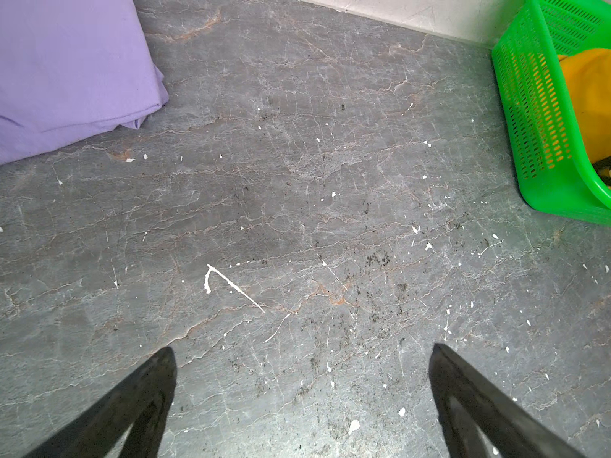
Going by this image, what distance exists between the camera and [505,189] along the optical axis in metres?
0.378

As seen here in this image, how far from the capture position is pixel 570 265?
0.370 metres

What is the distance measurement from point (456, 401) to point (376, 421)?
0.675ft

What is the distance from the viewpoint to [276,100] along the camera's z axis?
31.3 cm

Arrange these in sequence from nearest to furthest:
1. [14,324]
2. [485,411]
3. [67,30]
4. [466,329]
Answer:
[485,411]
[14,324]
[67,30]
[466,329]

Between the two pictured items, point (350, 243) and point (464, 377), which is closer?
point (464, 377)

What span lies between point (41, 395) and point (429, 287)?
360mm

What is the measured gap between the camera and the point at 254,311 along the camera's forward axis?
245 mm

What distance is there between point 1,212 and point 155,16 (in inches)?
9.99

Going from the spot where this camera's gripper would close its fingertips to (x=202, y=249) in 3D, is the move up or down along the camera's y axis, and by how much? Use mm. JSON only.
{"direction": "up", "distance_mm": 29}

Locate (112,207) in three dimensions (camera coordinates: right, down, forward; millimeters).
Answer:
(-179, -19, 236)

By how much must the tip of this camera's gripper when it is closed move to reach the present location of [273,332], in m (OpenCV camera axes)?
(-0.030, 0.044, 0.147)

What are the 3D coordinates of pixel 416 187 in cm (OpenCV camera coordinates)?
(14.4, -5.1, 33.4)

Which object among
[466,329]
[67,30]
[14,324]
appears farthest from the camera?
[466,329]

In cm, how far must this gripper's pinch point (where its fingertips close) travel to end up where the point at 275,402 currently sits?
16.6

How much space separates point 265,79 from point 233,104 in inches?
2.26

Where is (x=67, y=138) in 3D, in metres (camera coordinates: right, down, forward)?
(-0.220, -0.079, 0.232)

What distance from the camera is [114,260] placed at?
226mm

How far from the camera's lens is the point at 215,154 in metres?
0.275

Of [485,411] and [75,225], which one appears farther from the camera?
[75,225]

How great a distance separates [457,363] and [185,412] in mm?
218

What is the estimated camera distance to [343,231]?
29.1 centimetres

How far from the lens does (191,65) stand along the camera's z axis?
295 mm

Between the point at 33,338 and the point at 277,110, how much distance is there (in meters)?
0.299

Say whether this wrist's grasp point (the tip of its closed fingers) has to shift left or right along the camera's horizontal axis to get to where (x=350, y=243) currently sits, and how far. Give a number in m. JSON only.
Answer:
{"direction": "right", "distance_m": 0.051}

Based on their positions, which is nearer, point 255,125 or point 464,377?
point 464,377

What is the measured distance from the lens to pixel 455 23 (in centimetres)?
44.2
